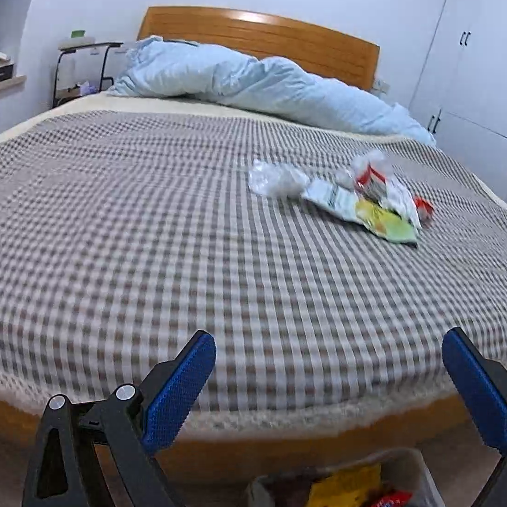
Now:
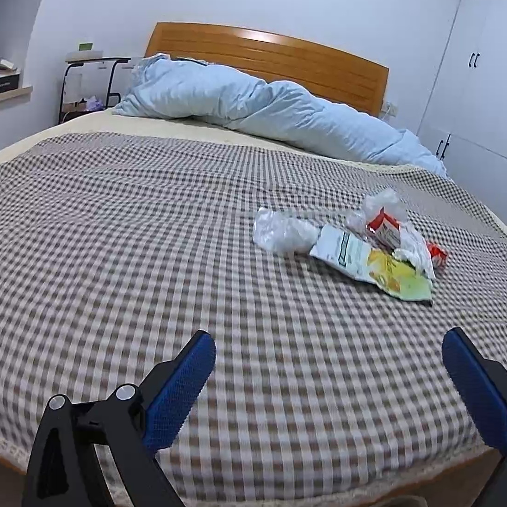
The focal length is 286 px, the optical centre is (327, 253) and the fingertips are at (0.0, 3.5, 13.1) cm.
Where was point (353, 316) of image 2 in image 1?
[342, 249]
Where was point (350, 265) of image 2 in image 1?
[339, 208]
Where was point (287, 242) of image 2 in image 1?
[280, 185]
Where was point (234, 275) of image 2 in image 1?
[232, 214]
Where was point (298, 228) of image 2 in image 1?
[290, 171]
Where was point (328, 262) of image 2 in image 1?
[318, 203]
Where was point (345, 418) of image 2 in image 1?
[334, 329]
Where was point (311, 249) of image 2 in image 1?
[302, 192]
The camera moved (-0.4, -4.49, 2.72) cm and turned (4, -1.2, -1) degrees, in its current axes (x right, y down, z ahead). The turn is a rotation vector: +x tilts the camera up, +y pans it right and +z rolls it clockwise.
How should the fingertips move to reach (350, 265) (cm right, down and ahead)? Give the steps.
Match in image 1: (339, 208)
Lens distortion: small
Without the rotation = (339, 208) rotated by (-4, 1.2, 1) degrees = (345, 228)
Parallax in y = 228 − 265 = -37 px
Pixels from centre = 228 − 253 = -25 px
Depth = (focal length × move down − pixels from centre × move ahead) ÷ parallax = (286 × (-4.49) − (-25) × 2.72) ÷ (-37) = (-1284.14 − (-68)) ÷ (-37) = -1216.14 ÷ (-37) = 32.9 cm
Right of the camera = (x − centre x) × depth ÷ focal length = (350 − 327) × 32.9 ÷ 286 = 2.6 cm
Down from the camera = (y − centre y) × depth ÷ focal length = (265 − 253) × 32.9 ÷ 286 = 1.4 cm
From the fingertips = (right, down, depth) − fingertips = (2.6, 1.4, 32.9) − (0.0, 3.5, 13.1) = (2.6, -2.1, 19.8) cm
Is that point where the fingertips would close? no
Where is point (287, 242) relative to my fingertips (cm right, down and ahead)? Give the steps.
Match in image 1: (280, 185)
Lens distortion: small
Without the rotation = (280, 185) rotated by (-4, 1.2, 1) degrees = (288, 205)
Parallax in y = 205 − 242 = -37 px
Pixels from centre = 205 − 253 = -48 px
Depth = (focal length × move down − pixels from centre × move ahead) ÷ parallax = (286 × (-4.49) − (-48) × 2.72) ÷ (-37) = (-1284.14 − (-130.56)) ÷ (-37) = -1153.58 ÷ (-37) = 31.2 cm
Right of the camera = (x − centre x) × depth ÷ focal length = (287 − 327) × 31.2 ÷ 286 = -4.4 cm
Down from the camera = (y − centre y) × depth ÷ focal length = (242 − 253) × 31.2 ÷ 286 = -1.2 cm
From the fingertips = (right, down, depth) − fingertips = (-4.4, -1.2, 31.2) − (0.0, 3.5, 13.1) = (-4.4, -4.7, 18.1) cm
Is that point where the fingertips would close? no
